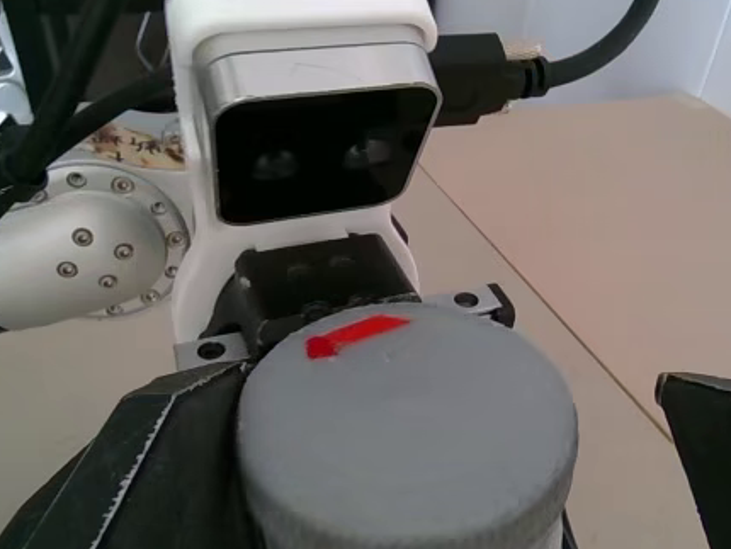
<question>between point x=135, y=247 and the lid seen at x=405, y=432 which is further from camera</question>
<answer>Point x=135, y=247</answer>
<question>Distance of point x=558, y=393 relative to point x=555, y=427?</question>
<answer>Roughly 0.3 inches</answer>
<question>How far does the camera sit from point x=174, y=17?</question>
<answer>Roughly 4.5 inches</answer>
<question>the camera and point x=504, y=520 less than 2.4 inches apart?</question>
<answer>No</answer>
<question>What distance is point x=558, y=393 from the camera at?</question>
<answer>Roughly 3.6 inches</answer>
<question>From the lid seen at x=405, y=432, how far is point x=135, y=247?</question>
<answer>Roughly 6.3 inches</answer>
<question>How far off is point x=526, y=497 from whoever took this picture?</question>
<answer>Roughly 3.1 inches</answer>
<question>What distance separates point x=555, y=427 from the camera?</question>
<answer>Roughly 3.4 inches</answer>
